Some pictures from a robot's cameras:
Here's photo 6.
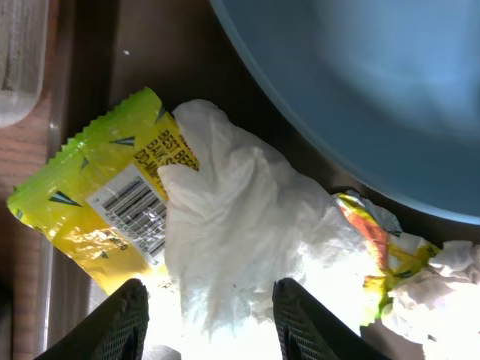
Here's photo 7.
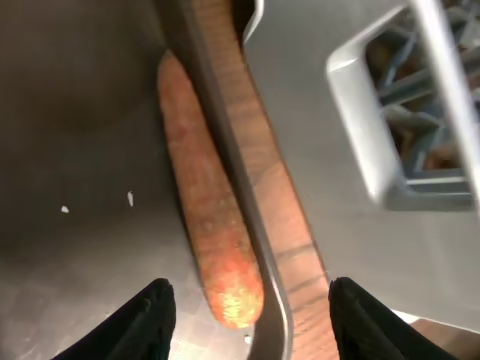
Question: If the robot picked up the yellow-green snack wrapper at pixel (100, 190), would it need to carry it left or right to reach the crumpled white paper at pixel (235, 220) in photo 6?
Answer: right

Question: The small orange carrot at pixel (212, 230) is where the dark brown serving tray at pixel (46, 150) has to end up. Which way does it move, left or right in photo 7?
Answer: right

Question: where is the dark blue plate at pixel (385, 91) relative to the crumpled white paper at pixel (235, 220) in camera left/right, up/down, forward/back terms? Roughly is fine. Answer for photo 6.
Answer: 6 centimeters to the right, 5 centimeters up, 3 centimeters forward

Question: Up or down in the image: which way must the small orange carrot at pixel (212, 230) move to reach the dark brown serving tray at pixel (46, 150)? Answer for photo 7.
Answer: up

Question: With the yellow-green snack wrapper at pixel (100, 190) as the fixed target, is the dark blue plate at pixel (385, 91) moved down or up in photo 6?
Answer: down

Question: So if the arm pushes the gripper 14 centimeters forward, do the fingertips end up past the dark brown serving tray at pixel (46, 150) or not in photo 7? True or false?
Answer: true

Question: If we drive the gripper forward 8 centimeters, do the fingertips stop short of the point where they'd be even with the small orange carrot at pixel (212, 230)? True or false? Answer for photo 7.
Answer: false

